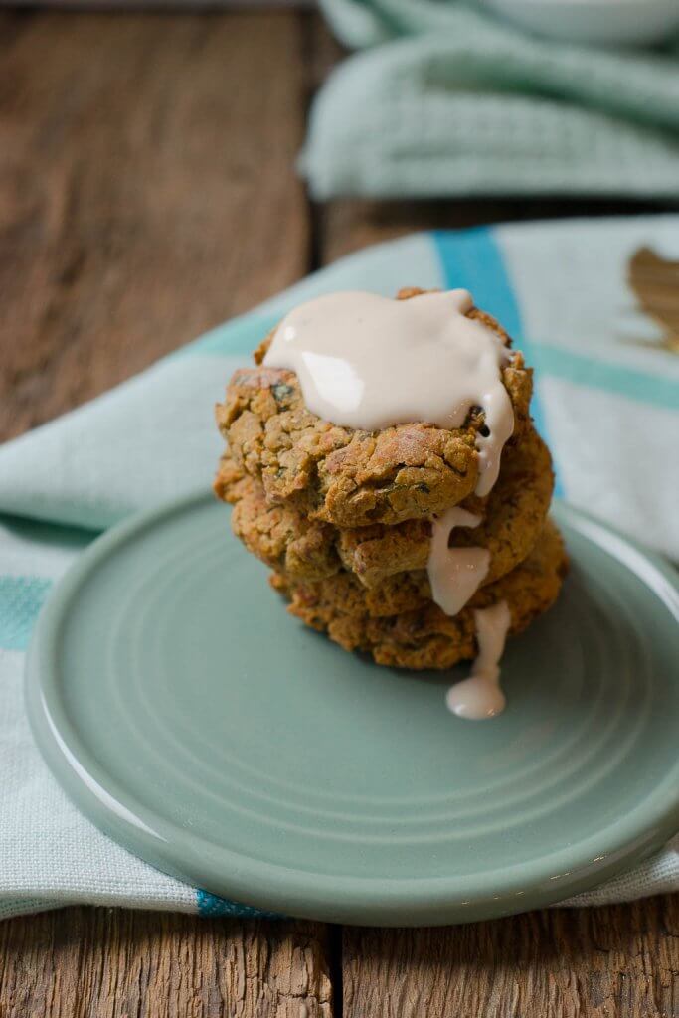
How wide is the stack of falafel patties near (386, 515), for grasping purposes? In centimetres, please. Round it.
8cm.
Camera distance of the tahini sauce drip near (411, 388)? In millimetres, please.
379mm.
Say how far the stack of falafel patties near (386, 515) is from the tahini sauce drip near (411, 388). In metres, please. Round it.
0.03m.
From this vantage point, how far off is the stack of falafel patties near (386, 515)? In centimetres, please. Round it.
37cm.
